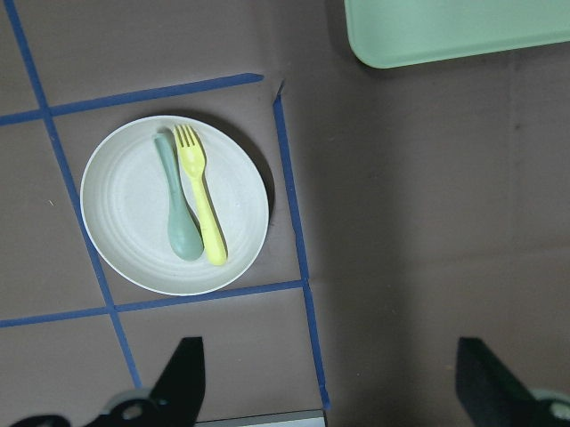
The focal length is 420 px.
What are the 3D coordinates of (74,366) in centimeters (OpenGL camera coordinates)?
(-28.3, -20.1, -54.0)

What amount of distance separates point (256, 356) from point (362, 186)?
0.257 metres

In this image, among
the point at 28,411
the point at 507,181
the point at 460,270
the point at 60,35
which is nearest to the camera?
the point at 60,35

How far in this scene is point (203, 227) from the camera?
0.461 m

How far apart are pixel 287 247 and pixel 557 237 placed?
31.0 centimetres

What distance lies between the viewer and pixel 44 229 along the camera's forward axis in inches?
18.69

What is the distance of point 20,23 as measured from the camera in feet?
1.307

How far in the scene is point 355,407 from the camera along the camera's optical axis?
0.558m

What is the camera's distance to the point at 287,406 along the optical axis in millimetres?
558

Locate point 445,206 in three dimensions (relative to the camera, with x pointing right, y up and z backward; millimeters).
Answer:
(171, 7, -465)

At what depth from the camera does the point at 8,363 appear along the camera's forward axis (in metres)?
0.538

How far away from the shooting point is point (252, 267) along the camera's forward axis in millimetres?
493

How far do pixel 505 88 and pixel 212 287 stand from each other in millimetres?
379

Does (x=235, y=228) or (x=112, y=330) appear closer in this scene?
(x=235, y=228)

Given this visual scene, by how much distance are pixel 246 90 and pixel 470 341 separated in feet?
1.144

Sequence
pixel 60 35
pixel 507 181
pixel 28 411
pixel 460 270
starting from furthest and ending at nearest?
pixel 28 411 → pixel 460 270 → pixel 507 181 → pixel 60 35

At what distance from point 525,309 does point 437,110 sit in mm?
272

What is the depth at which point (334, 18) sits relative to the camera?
39.9cm

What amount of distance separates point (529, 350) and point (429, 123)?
0.326 meters

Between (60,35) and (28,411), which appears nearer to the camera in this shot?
(60,35)

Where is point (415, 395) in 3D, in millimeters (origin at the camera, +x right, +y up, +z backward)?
(163, -242, -551)

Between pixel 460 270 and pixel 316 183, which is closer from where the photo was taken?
pixel 316 183

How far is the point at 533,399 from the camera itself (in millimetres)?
106
